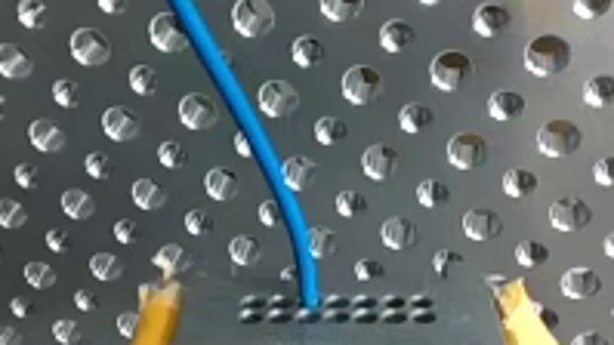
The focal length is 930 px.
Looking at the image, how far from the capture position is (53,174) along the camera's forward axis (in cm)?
23.5

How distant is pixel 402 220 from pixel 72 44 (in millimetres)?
87

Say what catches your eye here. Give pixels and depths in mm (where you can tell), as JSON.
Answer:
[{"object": "blue cable", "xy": [211, 60]}, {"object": "grey connector", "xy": [337, 331], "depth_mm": 114}]

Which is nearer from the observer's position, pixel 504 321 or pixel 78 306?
pixel 504 321

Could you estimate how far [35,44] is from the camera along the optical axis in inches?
8.52

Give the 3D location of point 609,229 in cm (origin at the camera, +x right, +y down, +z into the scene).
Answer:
(7.0, 1.3, 21.4)

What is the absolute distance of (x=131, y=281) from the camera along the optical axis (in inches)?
9.79

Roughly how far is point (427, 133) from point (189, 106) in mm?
56

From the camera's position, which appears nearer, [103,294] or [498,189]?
[498,189]

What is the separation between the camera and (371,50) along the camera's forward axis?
7.95 inches

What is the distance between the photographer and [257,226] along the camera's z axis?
0.760 feet

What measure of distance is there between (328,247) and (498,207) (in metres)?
0.045

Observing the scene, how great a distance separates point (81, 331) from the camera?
0.857ft

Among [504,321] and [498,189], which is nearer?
[504,321]

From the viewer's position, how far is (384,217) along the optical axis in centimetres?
22.3

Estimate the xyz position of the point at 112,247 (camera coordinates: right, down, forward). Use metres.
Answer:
(-0.051, 0.020, 0.243)

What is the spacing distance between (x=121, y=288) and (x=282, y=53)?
0.085 metres

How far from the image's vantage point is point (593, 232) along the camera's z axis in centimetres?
21.5
